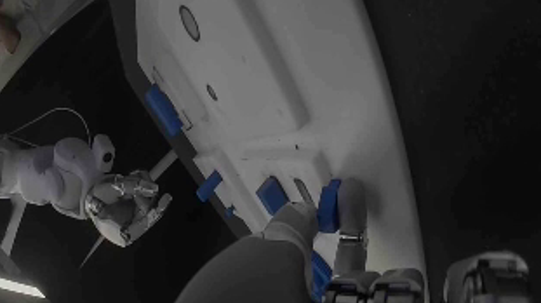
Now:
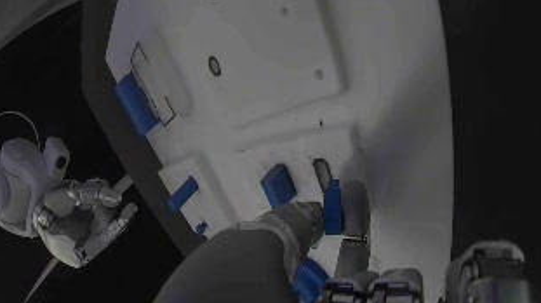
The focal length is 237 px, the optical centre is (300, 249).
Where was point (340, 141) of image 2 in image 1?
[307, 169]
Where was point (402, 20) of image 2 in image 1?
[339, 59]
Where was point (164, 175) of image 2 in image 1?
[198, 162]
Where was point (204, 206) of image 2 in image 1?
[230, 193]
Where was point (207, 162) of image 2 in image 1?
[227, 159]
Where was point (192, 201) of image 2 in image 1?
[220, 188]
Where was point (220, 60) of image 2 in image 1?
[213, 88]
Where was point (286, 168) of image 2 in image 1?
[277, 179]
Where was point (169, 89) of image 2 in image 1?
[185, 104]
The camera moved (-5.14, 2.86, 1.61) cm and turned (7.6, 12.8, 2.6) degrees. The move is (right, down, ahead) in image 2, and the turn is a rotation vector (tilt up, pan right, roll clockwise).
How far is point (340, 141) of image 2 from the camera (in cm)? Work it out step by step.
In image 1: (307, 169)
Lens distortion: too large to triangulate
Depth ≈ 12.8 cm
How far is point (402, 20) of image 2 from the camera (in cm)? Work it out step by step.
In image 1: (339, 59)
Lens distortion: too large to triangulate
Depth ≈ 7.9 cm
